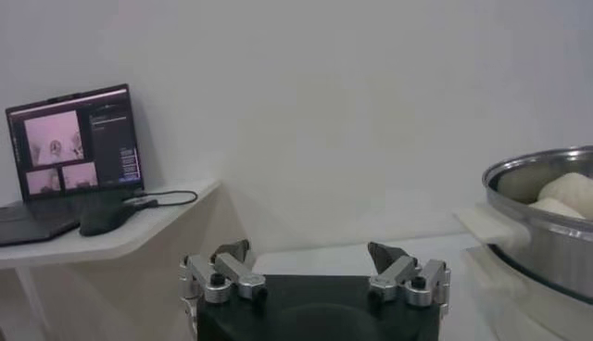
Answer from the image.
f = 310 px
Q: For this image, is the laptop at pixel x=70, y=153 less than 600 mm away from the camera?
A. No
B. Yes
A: A.
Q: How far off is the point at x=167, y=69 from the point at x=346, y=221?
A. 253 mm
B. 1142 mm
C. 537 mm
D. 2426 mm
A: C.
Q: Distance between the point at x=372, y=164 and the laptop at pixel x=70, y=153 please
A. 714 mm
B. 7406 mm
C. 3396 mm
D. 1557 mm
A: A.
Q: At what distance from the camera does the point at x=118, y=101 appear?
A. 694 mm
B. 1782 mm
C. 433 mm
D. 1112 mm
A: A.
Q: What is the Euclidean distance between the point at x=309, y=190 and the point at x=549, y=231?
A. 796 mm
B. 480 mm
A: B.
